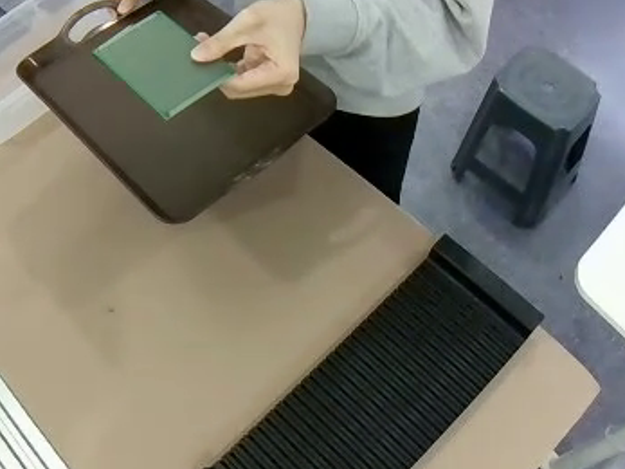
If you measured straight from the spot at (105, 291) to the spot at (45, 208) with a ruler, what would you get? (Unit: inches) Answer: About 7.6in apart.
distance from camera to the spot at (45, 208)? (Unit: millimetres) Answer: Approximately 973mm.
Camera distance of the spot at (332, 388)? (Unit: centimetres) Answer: Estimated at 80.6cm.
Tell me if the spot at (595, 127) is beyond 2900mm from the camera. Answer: No
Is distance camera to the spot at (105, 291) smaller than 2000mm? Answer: Yes
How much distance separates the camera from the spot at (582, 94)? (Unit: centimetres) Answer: It's 169.1cm away.
